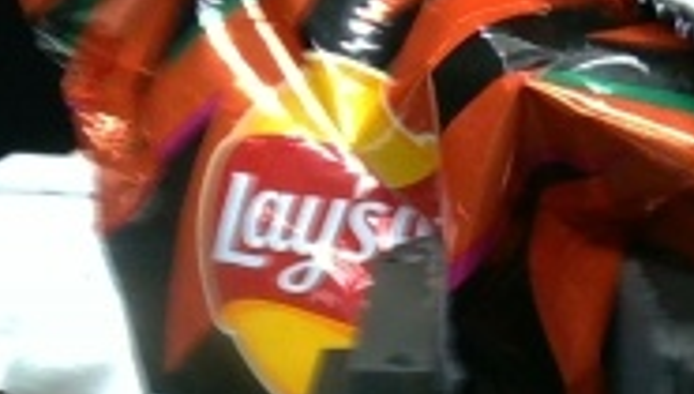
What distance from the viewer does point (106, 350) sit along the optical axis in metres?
0.407

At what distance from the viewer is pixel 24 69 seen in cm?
150.3

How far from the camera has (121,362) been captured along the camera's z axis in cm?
39.3

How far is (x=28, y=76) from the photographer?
150.7cm

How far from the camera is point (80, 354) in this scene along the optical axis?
1.340 feet
